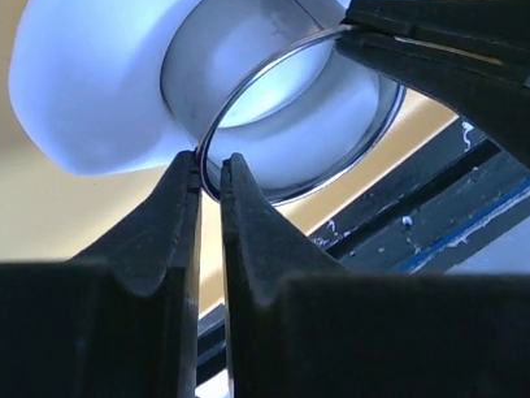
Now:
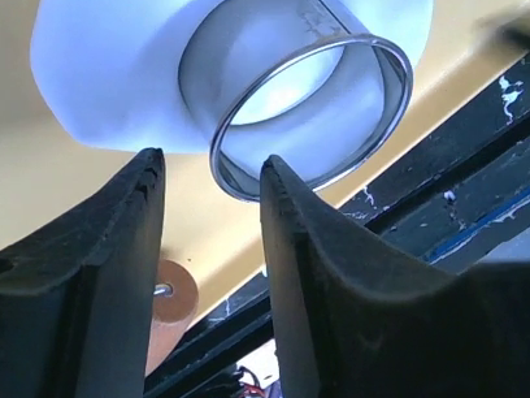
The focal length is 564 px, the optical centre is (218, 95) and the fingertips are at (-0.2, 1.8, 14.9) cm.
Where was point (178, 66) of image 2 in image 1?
[160, 76]
